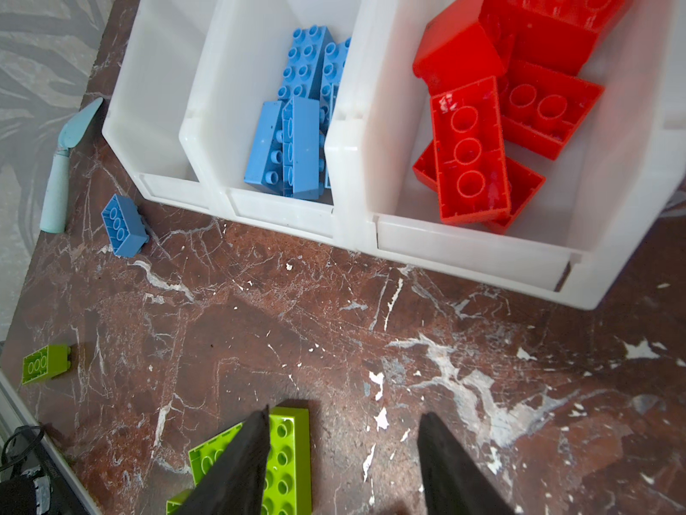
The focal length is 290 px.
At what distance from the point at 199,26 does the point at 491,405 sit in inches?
15.38

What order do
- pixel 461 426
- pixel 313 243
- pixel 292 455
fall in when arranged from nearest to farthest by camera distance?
pixel 461 426, pixel 292 455, pixel 313 243

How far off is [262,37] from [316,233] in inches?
5.86

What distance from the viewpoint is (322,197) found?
0.23 meters

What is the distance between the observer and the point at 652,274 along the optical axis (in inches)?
5.81

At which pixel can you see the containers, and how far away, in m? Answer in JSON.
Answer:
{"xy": [346, 133], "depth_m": 0.142}

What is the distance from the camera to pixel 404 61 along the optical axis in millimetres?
160

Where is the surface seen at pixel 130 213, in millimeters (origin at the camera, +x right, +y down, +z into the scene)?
(-241, -46, 326)

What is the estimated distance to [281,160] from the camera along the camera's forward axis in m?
0.23

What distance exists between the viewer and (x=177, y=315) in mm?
291

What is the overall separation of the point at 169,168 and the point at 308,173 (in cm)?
18.2

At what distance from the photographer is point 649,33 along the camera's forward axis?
0.12 metres

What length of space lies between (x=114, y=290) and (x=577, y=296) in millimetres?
437

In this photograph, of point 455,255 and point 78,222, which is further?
point 78,222

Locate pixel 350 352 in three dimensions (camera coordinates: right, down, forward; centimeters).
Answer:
(0.5, 6.4, 20.8)

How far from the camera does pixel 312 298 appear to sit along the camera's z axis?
0.749 ft

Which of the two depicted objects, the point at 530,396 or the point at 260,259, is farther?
the point at 260,259

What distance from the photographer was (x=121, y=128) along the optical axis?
0.26m
